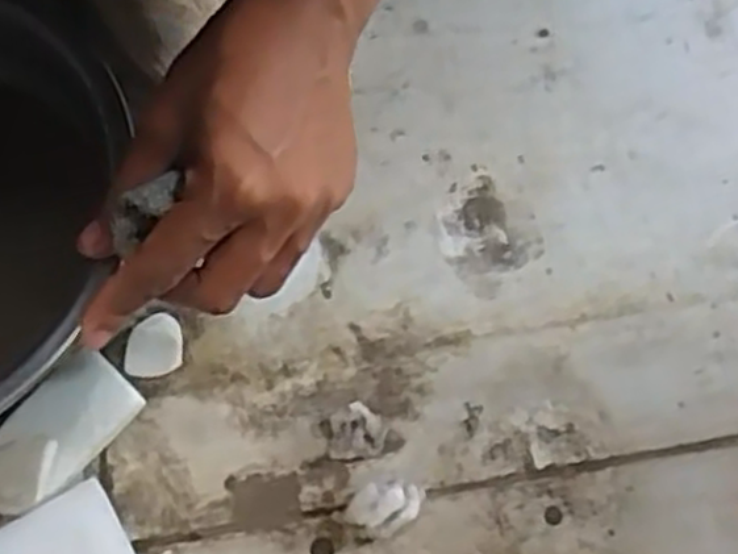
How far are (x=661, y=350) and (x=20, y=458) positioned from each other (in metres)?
0.280

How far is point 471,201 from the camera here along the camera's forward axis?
486mm

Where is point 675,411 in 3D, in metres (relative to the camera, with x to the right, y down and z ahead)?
(0.130, 0.057, 0.453)

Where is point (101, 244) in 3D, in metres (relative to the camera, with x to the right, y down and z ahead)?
(-0.100, -0.012, 0.366)

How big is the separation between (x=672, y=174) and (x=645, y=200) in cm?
2.1

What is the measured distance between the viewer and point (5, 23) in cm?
41.4

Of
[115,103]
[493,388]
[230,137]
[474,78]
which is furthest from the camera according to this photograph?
[474,78]

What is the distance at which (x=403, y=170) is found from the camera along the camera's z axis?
49.2cm

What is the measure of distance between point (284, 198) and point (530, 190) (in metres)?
0.183

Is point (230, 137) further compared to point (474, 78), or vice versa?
point (474, 78)

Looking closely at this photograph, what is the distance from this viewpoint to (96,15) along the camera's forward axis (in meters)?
0.490

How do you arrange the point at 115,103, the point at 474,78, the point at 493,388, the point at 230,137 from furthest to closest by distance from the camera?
1. the point at 474,78
2. the point at 493,388
3. the point at 115,103
4. the point at 230,137

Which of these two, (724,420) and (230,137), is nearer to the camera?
(230,137)

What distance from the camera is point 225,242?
0.350m

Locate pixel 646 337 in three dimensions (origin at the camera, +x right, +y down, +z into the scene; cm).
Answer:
(12.2, 2.6, 46.5)

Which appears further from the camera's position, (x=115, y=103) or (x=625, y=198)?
(x=625, y=198)

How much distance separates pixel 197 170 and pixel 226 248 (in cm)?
3.2

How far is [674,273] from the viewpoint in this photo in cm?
47.6

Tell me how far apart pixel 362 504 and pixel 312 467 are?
0.108 ft

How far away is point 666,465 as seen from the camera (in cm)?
44.3

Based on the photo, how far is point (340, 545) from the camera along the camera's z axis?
0.419 metres

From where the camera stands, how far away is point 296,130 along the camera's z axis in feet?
1.136

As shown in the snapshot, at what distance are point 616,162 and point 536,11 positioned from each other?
99mm
